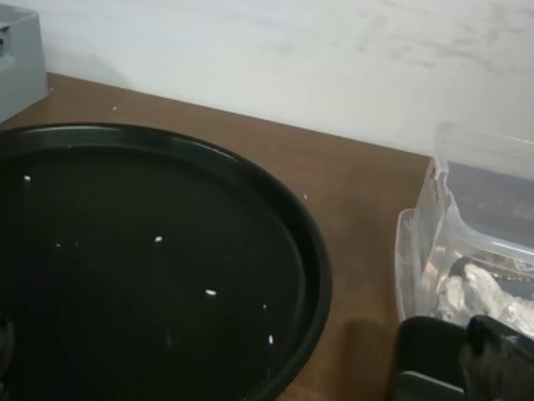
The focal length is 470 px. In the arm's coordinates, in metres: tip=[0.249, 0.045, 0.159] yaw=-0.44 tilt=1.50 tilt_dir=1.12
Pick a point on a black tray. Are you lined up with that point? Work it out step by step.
Black tray: pixel (109, 230)
Where the gripper would land, going straight down: below the image
Gap right in the image ≈ -0.081 m
Gap up in the image ≈ 0.243 m
Image right, in the arm's axes = (cos(yaw), sin(yaw)) = (cos(-0.44), sin(-0.44)) = (0.905, -0.426)
Image up, in the arm's axes = (-sin(yaw), cos(yaw)) = (0.426, 0.905)
Move = gap right × image right + gap up × image up = -0.081 × (0.905, -0.426) + 0.243 × (0.426, 0.905) = (0.030, 0.254) m
Goal = tip + move = (0.249, 0.045) + (0.030, 0.254) = (0.279, 0.299) m
Distance to move = √(0.030² + 0.254²) = 0.256 m
Lined up (within 0.02 m)? 0.256 ≥ 0.02, so no
